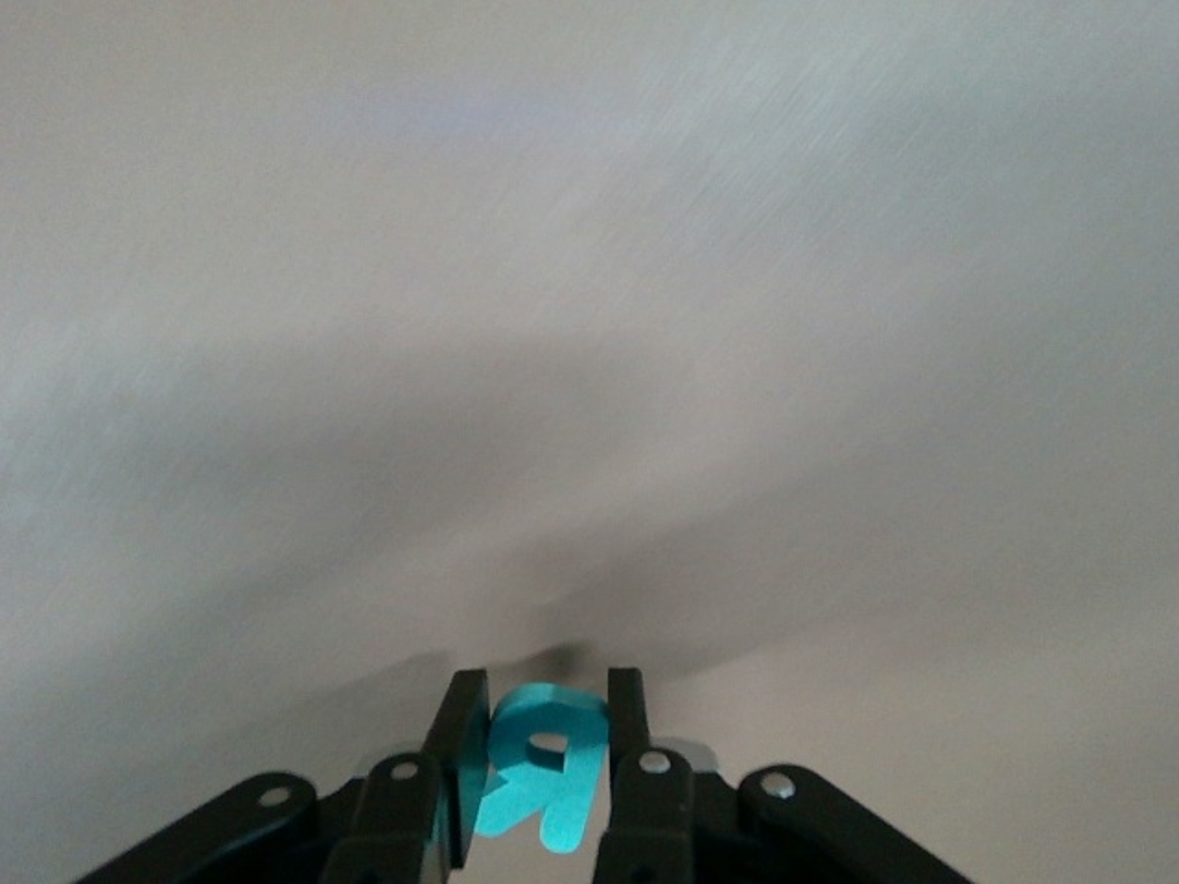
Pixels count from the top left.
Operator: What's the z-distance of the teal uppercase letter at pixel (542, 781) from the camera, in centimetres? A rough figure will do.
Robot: ~14 cm
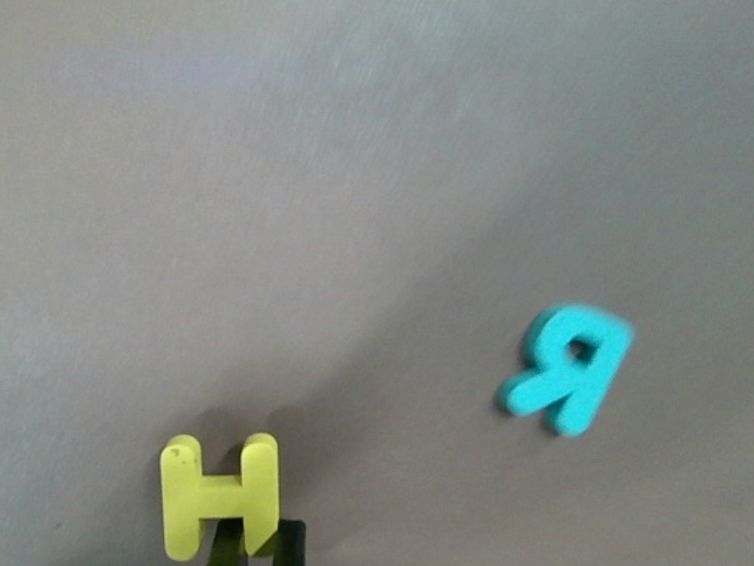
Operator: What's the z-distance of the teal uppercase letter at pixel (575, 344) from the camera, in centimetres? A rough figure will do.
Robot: ~17 cm
